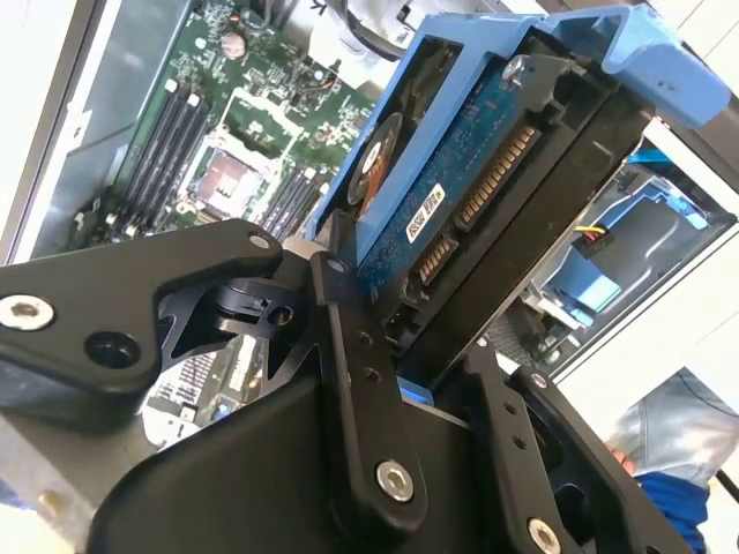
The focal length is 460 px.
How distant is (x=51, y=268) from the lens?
0.074 m

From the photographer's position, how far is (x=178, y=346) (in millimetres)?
97

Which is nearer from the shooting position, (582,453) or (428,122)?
(582,453)

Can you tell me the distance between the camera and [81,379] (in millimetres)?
61

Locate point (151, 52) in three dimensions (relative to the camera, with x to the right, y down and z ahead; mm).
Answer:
(-171, -176, 358)

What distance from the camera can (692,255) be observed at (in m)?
0.333

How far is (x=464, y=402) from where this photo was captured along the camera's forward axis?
10.6cm

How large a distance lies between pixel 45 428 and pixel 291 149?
1.315ft

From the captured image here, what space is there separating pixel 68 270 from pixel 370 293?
0.229 ft

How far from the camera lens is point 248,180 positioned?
0.449m

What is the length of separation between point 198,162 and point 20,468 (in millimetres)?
419

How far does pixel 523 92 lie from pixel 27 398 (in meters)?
0.103

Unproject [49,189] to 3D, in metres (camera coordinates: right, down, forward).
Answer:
(-0.221, -0.059, 0.314)

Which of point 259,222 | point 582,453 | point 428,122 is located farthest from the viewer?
point 259,222

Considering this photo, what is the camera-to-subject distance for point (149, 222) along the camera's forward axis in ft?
1.549

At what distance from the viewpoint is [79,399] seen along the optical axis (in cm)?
6.1

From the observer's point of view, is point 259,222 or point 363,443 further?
point 259,222

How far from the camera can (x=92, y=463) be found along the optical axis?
2.38 inches

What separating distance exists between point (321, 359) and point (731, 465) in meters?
1.332

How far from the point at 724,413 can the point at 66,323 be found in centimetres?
123.2

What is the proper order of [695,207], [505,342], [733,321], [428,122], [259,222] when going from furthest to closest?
[733,321] > [259,222] > [505,342] > [695,207] > [428,122]

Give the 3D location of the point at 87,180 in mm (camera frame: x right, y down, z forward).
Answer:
(-239, -80, 386)
